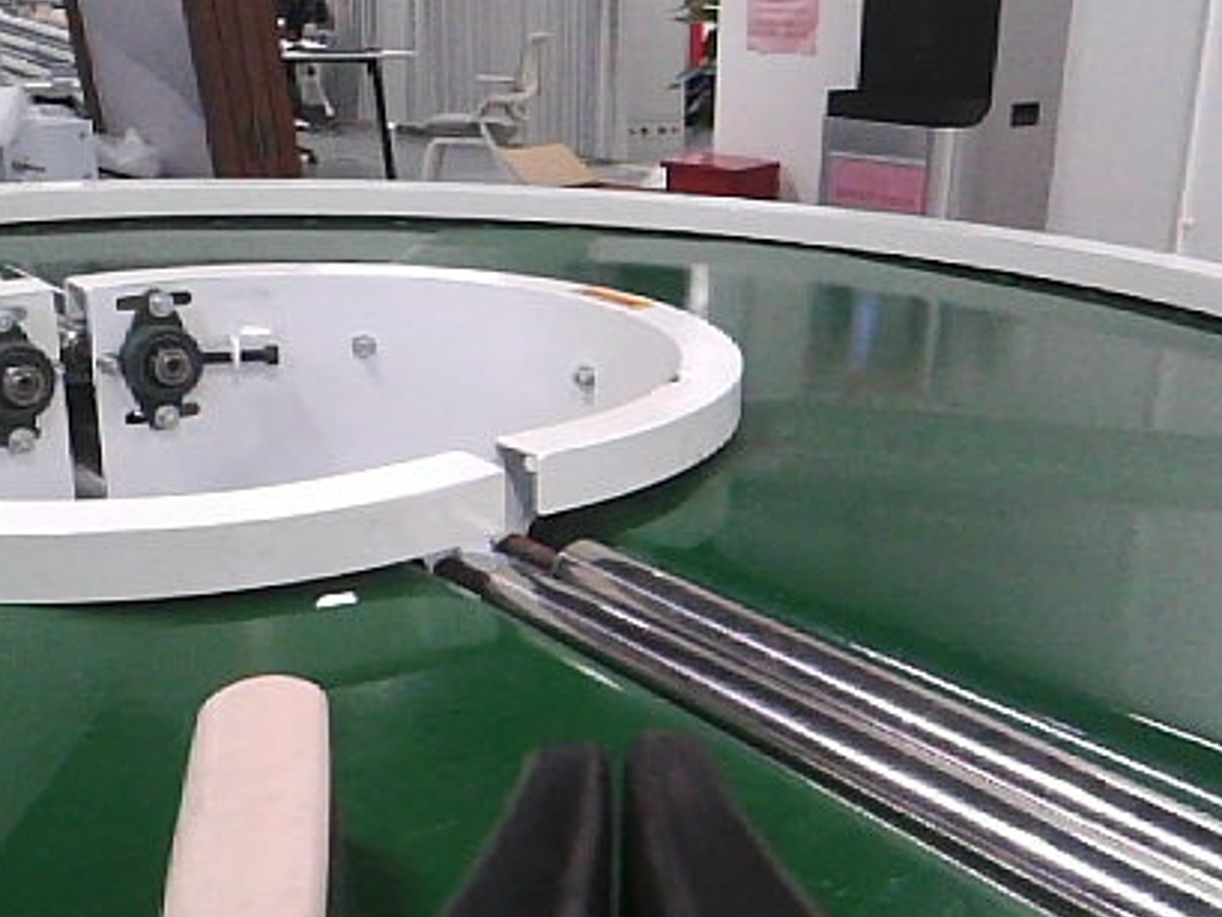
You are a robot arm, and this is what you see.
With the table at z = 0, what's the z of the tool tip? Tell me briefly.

The drop is 18.9cm.

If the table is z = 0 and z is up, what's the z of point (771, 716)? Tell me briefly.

It's 0.0cm up.

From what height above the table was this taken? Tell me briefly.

It's 25.6cm up.

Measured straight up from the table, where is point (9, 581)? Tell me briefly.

Its height is 1.6cm.

